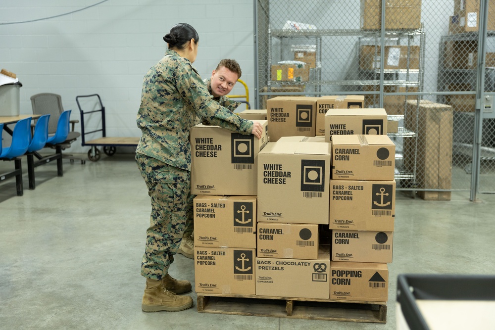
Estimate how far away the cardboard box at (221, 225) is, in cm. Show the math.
Edges: (193, 222), (256, 222)
Real size ≈ 34.8 cm
Apparent size = 256 - 193 = 63 px
Focal length ≈ 480 px
Depth = focal length × real size / apparent size = 480 × 34.8 / 63 = 265.1 cm
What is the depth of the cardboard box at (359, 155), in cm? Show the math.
Edges: (331, 157), (395, 157)
Real size ≈ 33.5 cm
Apparent size = 395 - 331 = 64 px
Depth = focal length × real size / apparent size = 480 × 33.5 / 64 = 251.2 cm
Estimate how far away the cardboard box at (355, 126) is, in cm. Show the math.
Edges: (324, 125), (387, 124)
Real size ≈ 38.1 cm
Apparent size = √((387 - 324)² + (125 - 124)²) = 63 px
Depth = focal length × real size / apparent size = 480 × 38.1 / 63 = 290.3 cm
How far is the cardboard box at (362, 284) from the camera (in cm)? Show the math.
Edges: (330, 280), (388, 282)
Real size ≈ 31.8 cm
Apparent size = √((388 - 330)² + (282 - 280)²) = 58 px
Depth = focal length × real size / apparent size = 480 × 31.8 / 58 = 263.2 cm
